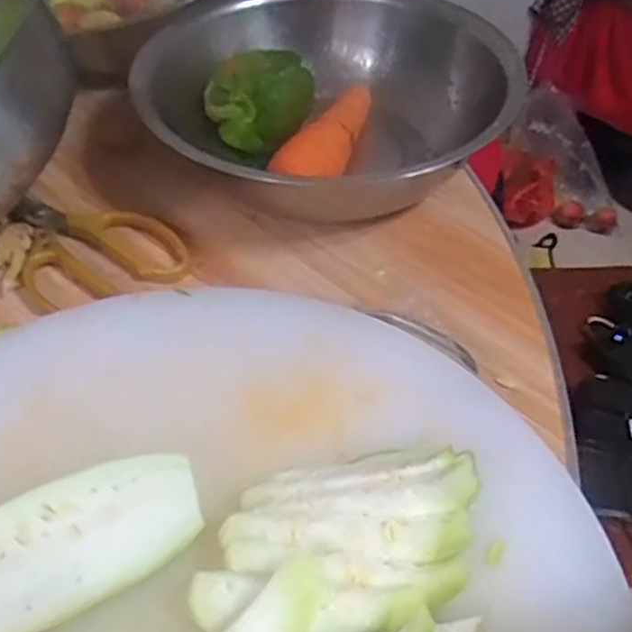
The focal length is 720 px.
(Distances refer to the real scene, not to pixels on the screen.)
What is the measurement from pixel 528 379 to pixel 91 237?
33.3 cm

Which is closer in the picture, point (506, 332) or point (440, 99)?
point (506, 332)

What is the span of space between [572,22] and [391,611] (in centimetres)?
171.4

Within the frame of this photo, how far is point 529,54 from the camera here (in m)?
1.813

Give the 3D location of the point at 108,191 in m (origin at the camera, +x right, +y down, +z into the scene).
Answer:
(-0.173, -0.104, 0.598)

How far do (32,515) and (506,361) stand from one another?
0.964 ft

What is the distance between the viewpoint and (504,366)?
46.5 cm

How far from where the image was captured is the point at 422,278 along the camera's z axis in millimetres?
522

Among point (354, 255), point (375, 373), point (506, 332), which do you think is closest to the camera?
point (375, 373)

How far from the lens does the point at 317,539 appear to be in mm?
328

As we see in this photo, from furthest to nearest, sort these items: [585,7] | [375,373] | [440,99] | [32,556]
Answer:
[585,7], [440,99], [375,373], [32,556]

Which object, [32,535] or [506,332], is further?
[506,332]

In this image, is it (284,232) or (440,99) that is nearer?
(284,232)

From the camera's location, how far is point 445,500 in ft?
1.063

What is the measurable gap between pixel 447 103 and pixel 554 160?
1087 millimetres

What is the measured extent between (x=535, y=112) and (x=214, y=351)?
1.295 meters

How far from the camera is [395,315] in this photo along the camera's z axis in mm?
463

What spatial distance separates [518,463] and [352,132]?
1.054 ft

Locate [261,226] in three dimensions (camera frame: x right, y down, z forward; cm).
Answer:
(-4.3, -7.0, 56.5)

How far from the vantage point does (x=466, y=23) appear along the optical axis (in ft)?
2.010

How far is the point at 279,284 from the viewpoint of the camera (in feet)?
1.701

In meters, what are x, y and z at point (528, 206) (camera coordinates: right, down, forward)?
(0.464, -0.238, 1.573)

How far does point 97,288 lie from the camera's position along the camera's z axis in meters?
0.517
